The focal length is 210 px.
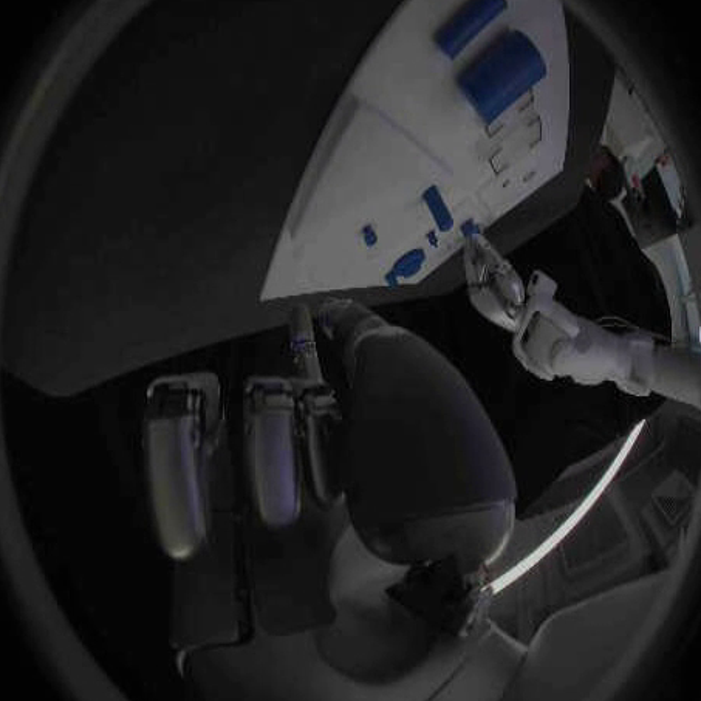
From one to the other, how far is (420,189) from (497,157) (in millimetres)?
87

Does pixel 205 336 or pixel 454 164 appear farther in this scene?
pixel 205 336

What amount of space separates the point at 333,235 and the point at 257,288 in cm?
10.7

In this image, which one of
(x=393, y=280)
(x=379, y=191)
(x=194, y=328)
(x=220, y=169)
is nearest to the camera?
(x=220, y=169)

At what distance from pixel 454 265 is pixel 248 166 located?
1.718ft

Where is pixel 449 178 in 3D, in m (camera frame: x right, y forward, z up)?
(0.101, 0.175, 0.142)

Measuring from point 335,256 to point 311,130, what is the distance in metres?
0.128

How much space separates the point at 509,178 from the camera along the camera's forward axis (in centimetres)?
20.1

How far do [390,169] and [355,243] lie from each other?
0.286ft

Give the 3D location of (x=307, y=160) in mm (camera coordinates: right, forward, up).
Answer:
(-30, 123, 107)

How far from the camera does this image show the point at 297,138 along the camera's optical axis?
10.6cm

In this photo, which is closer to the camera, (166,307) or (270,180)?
(270,180)

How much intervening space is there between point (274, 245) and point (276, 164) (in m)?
0.075

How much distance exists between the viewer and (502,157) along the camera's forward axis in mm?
142

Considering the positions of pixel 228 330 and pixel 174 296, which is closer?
pixel 174 296

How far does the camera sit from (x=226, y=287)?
0.199 m

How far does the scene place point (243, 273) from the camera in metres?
0.196

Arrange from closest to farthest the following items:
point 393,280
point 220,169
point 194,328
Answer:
point 220,169 → point 194,328 → point 393,280

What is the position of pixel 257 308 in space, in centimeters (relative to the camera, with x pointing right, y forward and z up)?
(-12.8, 27.2, 4.7)

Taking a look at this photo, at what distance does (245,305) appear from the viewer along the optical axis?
0.249m

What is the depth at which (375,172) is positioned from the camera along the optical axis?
0.441 feet

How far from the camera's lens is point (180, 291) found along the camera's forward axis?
16.5 cm

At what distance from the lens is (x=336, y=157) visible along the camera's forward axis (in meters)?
0.111
